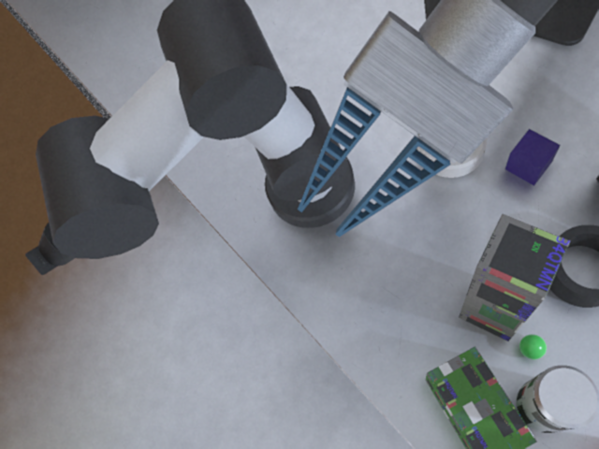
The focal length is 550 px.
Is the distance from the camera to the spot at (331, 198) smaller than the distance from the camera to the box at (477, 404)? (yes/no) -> No.
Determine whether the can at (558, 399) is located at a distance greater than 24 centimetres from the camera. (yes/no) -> Yes.
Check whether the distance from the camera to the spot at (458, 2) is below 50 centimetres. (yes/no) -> Yes.
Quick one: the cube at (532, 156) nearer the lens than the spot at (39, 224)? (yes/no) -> Yes.
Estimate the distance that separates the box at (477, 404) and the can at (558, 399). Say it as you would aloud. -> Nine centimetres.
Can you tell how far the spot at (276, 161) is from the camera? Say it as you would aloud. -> Seventy-one centimetres.
